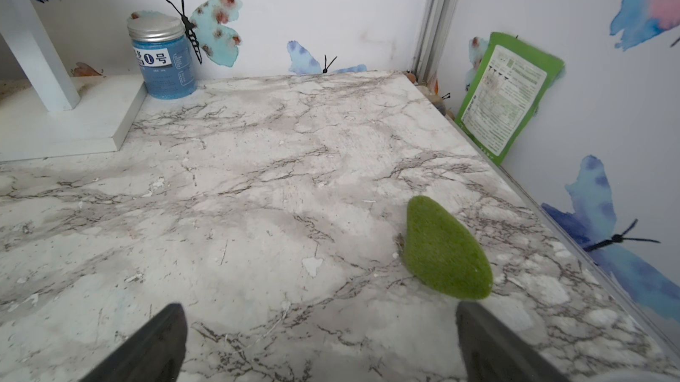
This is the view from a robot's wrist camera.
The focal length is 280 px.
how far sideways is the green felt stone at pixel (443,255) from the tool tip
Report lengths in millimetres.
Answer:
Right by 87 mm.
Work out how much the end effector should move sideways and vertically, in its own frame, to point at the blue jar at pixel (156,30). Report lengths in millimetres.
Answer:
Left by 190 mm, up by 66 mm.
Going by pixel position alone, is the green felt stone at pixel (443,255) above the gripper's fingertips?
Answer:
Yes.
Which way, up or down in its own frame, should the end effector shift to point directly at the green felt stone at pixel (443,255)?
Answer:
Down.
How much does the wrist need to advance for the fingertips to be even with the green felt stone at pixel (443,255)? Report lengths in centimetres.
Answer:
Approximately 8.5 cm.
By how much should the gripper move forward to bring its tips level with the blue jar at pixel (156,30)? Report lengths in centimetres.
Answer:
Approximately 30.0 cm.
